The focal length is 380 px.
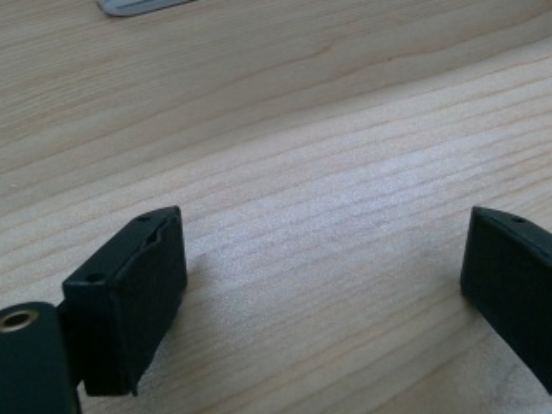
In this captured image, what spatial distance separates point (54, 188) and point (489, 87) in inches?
6.19

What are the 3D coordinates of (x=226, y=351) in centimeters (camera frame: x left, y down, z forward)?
(1.3, 3.7, 9.6)

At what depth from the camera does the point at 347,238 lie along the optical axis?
0.361ft

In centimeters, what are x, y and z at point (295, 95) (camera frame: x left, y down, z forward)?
(-0.7, -4.1, 13.8)

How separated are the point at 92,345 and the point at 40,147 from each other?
0.10m

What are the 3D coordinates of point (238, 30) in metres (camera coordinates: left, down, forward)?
(0.015, -0.074, 0.156)

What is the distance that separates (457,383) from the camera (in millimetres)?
90

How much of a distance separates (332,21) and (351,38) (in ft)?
0.04

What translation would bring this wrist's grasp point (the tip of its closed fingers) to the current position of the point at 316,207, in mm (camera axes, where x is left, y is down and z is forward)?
(0, -7, 2)

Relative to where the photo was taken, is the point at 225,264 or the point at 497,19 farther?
the point at 497,19

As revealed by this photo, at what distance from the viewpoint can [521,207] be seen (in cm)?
11.3

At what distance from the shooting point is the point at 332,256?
10.8cm

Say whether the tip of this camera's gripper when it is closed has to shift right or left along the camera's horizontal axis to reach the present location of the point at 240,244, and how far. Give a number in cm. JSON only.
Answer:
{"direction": "left", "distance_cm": 2.3}

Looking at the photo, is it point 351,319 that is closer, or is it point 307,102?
point 351,319

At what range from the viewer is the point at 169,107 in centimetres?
13.7

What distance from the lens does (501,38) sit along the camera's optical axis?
0.15 metres

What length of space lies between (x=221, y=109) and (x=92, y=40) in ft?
0.23

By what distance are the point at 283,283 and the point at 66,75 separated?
118 mm

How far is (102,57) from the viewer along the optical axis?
5.92 inches

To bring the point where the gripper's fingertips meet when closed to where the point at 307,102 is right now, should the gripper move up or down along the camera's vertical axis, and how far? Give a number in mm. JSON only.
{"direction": "up", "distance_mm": 46}

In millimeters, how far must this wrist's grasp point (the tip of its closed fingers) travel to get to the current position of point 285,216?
11

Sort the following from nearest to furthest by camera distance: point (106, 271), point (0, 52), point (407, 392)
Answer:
1. point (106, 271)
2. point (407, 392)
3. point (0, 52)

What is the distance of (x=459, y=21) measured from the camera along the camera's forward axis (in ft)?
0.51

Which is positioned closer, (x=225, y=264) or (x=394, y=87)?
(x=225, y=264)

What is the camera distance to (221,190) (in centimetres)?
11.9

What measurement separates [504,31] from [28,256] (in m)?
0.19

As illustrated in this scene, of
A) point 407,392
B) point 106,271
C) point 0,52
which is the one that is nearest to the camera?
point 106,271
